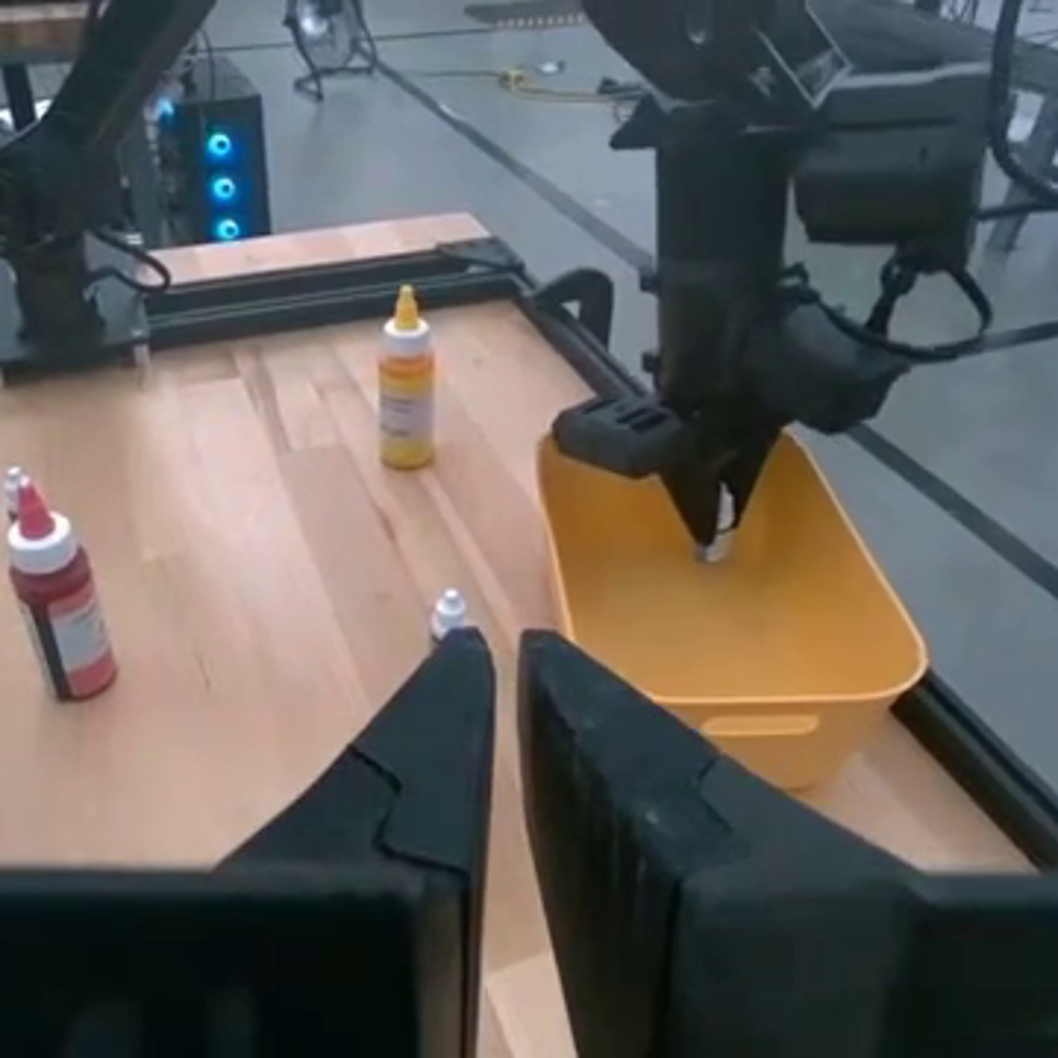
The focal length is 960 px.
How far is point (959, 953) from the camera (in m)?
0.035
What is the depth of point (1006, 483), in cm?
202.3
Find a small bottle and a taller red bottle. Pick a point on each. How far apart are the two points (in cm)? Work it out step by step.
Small bottle: pixel (407, 362), depth ≈ 58.3 cm
Taller red bottle: pixel (54, 586), depth ≈ 42.6 cm
Difference across the image ≈ 20.2 cm
Depth difference = 58.3 - 42.6 = 15.7 cm
Straight-line distance = √(difference across the image² + depth difference²) = √(20.2² + 15.7²) = 25.6 cm
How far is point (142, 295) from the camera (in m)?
0.779
